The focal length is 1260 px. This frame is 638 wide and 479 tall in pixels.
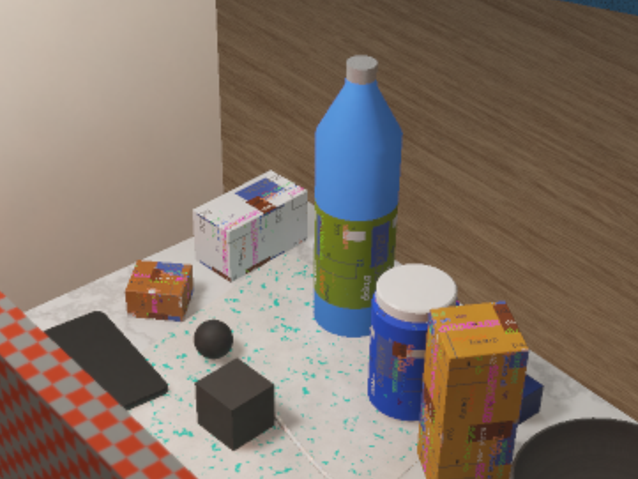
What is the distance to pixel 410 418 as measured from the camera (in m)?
1.271

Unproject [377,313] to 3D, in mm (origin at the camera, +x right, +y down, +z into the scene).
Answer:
(57, 72, 1224)

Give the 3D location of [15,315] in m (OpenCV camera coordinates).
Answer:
(-0.122, 0.031, 0.506)

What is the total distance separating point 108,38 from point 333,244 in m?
0.427

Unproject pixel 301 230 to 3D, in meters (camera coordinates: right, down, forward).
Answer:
(-0.021, -0.010, 1.525)

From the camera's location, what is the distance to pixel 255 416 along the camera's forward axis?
124.2 centimetres

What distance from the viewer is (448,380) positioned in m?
1.098

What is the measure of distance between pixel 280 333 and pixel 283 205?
0.546 ft

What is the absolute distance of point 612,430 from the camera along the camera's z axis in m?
1.220

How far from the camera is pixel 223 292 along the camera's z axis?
4.777 feet

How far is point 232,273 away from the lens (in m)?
1.464

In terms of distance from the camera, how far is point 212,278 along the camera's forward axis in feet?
4.849

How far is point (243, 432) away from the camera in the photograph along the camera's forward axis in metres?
1.238

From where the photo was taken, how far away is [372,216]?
1.301 meters
